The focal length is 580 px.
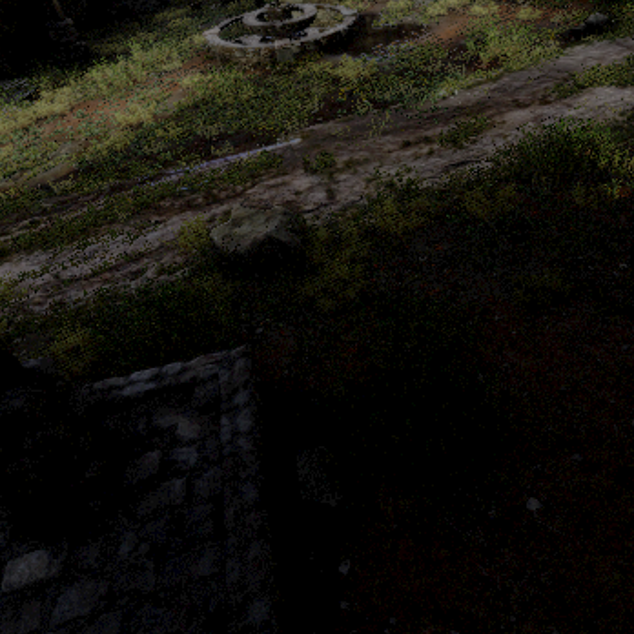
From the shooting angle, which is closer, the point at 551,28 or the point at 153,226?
the point at 153,226

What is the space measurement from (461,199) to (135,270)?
496 centimetres

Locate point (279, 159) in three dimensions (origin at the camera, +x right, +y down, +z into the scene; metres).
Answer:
(-0.62, -2.89, 10.79)

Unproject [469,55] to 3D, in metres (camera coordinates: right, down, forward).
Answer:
(3.58, -6.17, 13.08)

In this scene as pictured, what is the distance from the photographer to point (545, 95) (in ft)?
35.7

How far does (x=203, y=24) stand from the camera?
21.0 m

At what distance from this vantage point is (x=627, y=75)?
35.9 ft

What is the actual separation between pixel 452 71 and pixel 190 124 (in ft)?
19.4

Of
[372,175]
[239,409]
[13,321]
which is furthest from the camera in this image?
[372,175]

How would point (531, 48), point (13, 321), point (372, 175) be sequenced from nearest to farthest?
point (13, 321), point (372, 175), point (531, 48)

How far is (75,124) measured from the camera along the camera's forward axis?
14.3m

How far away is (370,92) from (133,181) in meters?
5.32

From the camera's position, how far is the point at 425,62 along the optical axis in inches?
527

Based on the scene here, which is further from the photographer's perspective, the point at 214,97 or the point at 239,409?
the point at 214,97

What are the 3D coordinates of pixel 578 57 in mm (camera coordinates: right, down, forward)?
(5779, -5779, 11933)

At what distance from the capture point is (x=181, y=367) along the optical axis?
620cm

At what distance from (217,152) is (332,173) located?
8.38 ft

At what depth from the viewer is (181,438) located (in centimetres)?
565

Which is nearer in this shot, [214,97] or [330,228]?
[330,228]

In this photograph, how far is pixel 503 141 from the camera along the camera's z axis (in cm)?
992

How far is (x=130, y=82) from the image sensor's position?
1560 centimetres

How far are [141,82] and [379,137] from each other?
26.8ft

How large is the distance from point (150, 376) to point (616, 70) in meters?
10.8
